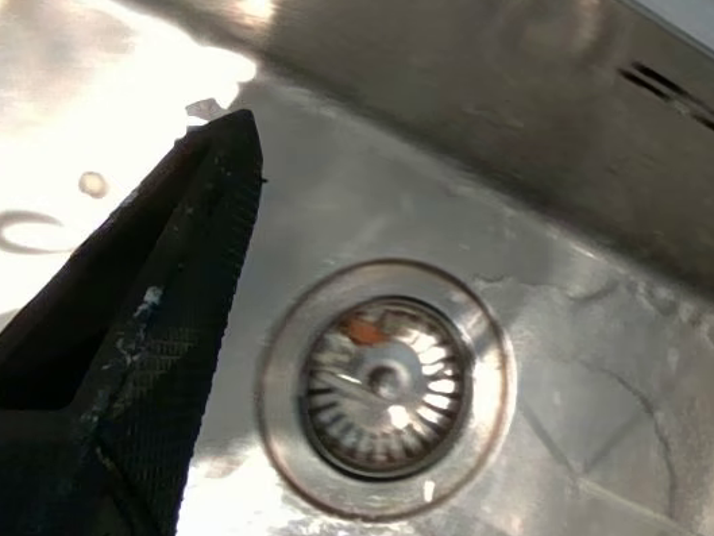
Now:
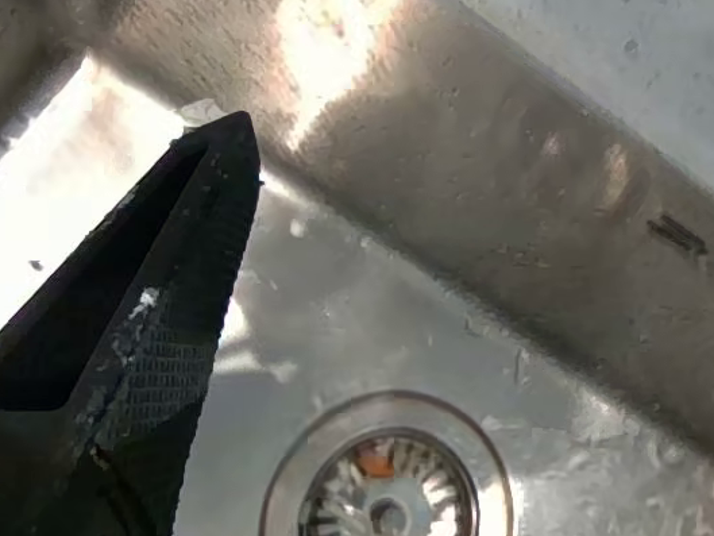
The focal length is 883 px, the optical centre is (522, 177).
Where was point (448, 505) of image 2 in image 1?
[443, 364]
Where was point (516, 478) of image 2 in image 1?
[508, 332]
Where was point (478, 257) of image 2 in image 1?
[447, 118]
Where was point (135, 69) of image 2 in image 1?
out of view
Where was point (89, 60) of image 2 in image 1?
out of view
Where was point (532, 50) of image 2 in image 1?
out of view
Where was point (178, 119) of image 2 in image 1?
out of view
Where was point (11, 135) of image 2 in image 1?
out of view
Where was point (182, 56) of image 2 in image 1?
out of view
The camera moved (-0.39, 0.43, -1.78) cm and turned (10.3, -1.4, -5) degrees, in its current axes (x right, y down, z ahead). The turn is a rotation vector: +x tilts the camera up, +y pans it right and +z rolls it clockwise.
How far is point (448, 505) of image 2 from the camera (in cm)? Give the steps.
In image 1: (443, 364)
Lens distortion: small
Without the rotation = (443, 364) rotated by (-10.3, 1.4, 5) degrees = (437, 530)
Disparity in y = 530 - 505 = 25 px
Pixels from centre = 530 - 177 = 353 px
Depth = (focal length × move down - pixels from centre × move ahead) / disparity = (883 × 0.43 - 353 × (-1.78)) / 25 = (379.69 - (-628.34)) / 25 = 1008.03 / 25 = 40.3 cm
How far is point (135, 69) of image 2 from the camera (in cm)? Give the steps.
In image 1: out of view, so can't triangulate
Estimated depth ≈ 38.7 cm
